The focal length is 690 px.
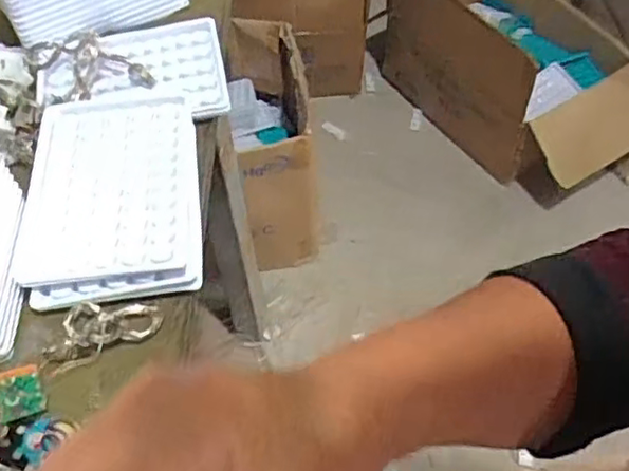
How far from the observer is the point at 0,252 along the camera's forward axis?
0.364 m

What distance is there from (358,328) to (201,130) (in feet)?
2.462

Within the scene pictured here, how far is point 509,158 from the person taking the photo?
4.076 ft

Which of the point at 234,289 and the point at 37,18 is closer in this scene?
the point at 37,18

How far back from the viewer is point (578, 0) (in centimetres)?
143.8

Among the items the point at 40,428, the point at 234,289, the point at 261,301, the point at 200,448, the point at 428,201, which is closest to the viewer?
the point at 200,448

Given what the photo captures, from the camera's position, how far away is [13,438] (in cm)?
33.2

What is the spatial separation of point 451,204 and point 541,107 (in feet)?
0.749

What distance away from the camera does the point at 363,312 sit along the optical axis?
1.179 meters

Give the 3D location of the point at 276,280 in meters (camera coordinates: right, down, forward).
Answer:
(-0.065, 0.077, 1.173)

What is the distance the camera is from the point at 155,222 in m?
0.391

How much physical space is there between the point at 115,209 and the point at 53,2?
0.588 ft

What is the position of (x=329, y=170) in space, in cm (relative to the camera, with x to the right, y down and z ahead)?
(3.0, -13.1, 139.2)

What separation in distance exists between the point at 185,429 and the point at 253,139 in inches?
40.87

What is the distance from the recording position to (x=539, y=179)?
126.4 cm

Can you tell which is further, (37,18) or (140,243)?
(37,18)

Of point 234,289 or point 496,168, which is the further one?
point 496,168

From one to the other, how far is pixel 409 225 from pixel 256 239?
11.25 inches

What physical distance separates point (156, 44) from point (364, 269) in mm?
773

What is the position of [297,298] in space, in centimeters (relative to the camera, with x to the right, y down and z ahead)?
(-2.9, 10.8, 118.4)

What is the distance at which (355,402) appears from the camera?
0.235m

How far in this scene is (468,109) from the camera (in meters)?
1.230

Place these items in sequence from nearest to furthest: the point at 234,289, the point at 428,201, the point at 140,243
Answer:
the point at 140,243 < the point at 234,289 < the point at 428,201
